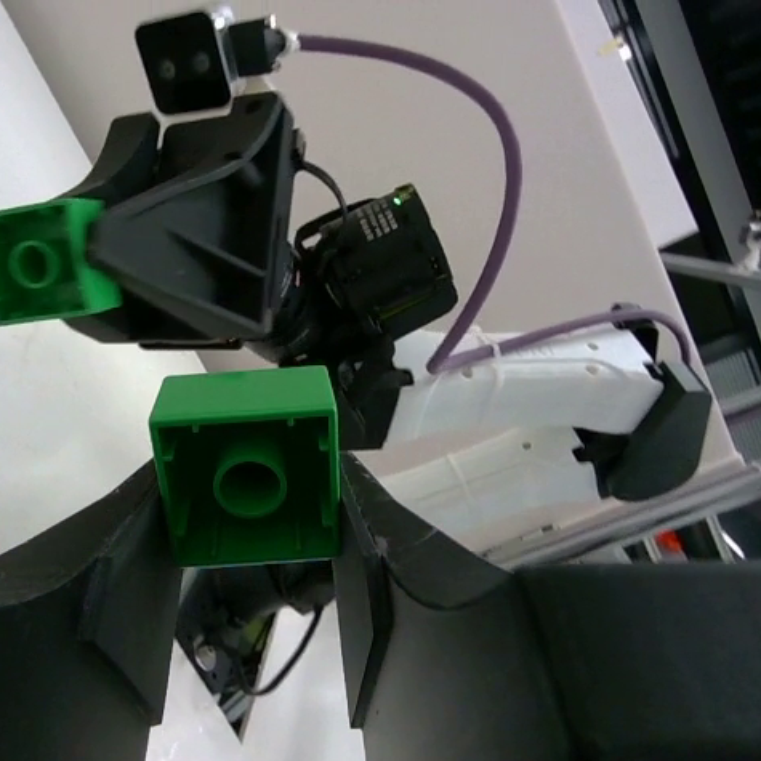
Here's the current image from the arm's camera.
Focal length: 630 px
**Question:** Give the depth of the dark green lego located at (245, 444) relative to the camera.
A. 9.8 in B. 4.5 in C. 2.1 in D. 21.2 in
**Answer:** B

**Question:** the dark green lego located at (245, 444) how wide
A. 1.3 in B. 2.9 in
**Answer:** A

